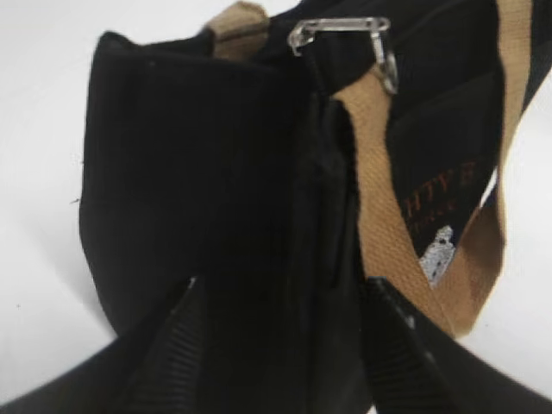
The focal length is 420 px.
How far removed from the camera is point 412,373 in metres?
0.08

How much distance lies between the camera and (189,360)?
0.10 m

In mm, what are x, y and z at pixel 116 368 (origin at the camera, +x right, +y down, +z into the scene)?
(-28, 30, 73)

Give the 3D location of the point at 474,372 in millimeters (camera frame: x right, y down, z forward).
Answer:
(34, 31, 74)

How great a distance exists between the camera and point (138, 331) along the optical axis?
0.09 meters

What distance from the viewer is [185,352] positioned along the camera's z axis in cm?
9.7

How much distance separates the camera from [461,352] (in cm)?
8.1

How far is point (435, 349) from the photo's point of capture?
81 mm

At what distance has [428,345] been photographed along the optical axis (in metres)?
0.08

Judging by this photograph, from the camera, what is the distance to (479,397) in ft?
0.22

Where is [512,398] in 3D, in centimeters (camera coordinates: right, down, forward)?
(3.6, 3.2, 6.6)

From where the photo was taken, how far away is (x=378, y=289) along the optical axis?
0.11m
